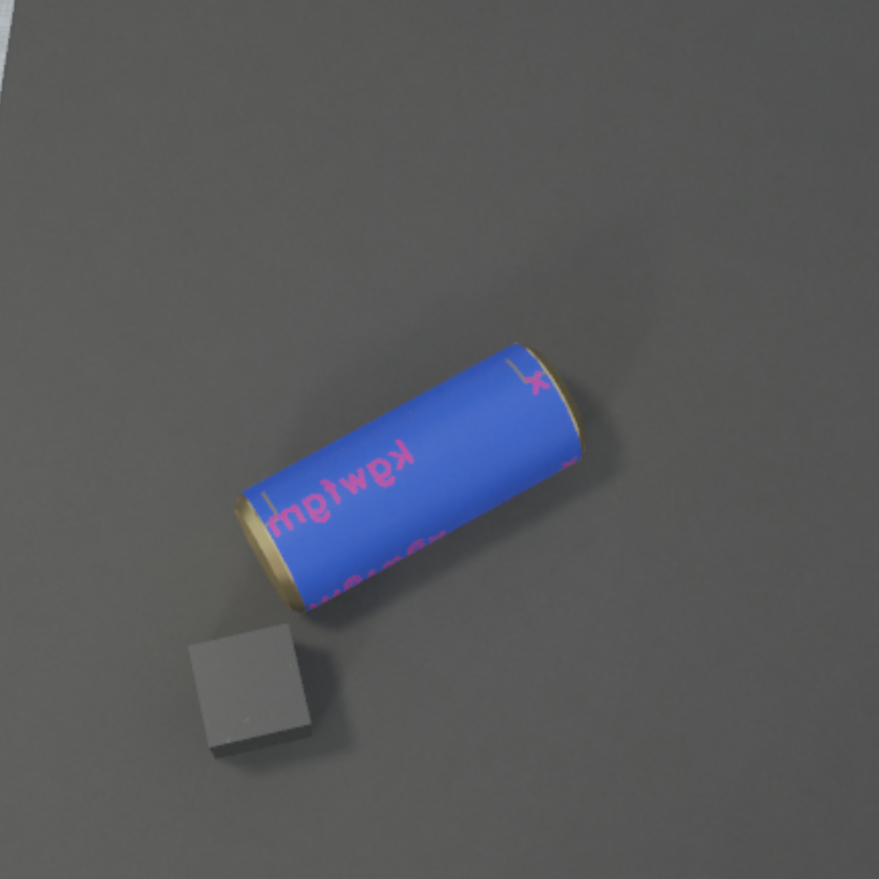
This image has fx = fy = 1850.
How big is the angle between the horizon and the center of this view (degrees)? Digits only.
74
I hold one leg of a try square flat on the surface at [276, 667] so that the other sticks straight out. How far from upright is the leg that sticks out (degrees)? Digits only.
0
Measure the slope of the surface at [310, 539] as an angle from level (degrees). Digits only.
18
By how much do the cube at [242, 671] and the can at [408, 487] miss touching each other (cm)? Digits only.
0.8
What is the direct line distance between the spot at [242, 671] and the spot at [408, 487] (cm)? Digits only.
9.4
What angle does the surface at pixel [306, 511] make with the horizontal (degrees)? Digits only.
5
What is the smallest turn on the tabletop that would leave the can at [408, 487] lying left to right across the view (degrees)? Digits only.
30
